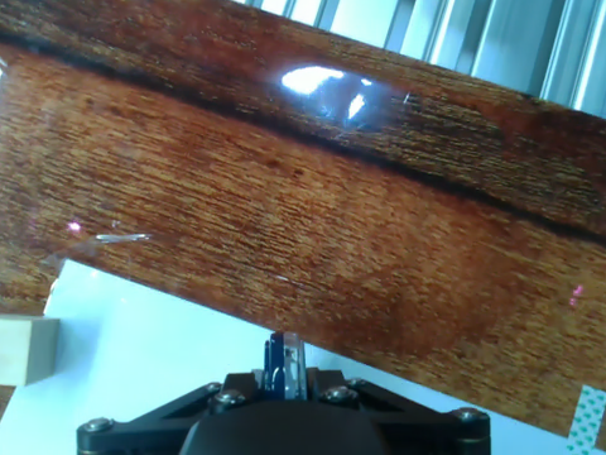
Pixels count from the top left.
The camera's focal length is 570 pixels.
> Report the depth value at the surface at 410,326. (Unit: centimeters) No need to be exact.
29
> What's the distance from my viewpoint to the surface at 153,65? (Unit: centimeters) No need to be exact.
31
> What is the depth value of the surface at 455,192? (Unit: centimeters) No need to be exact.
30
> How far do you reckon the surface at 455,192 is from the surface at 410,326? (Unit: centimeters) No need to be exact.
7
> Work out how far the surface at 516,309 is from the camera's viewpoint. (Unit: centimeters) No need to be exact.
29
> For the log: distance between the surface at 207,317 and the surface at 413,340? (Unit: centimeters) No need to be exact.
11
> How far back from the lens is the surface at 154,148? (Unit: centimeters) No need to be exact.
30
